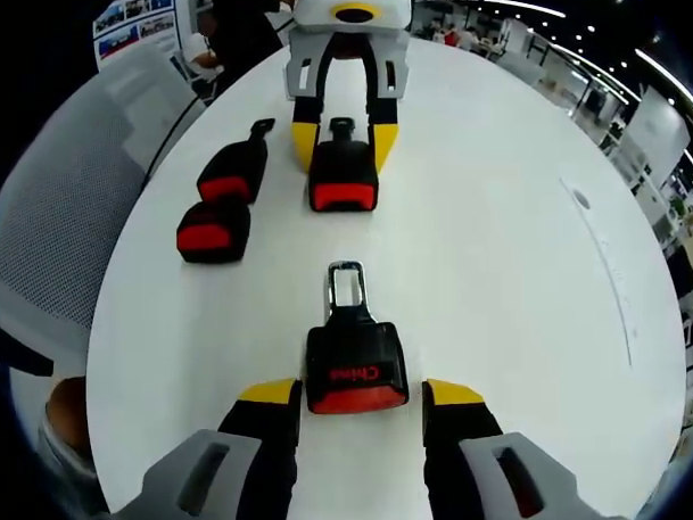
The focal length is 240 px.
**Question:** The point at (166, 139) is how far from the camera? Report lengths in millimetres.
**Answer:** Looks like 229 millimetres.

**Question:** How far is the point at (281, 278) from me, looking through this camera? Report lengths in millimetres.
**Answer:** Maybe 163 millimetres.

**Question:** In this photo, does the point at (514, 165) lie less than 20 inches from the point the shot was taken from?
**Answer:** yes

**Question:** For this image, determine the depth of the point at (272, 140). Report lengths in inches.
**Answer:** Looks like 9.7 inches.

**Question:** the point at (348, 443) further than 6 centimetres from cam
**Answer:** yes

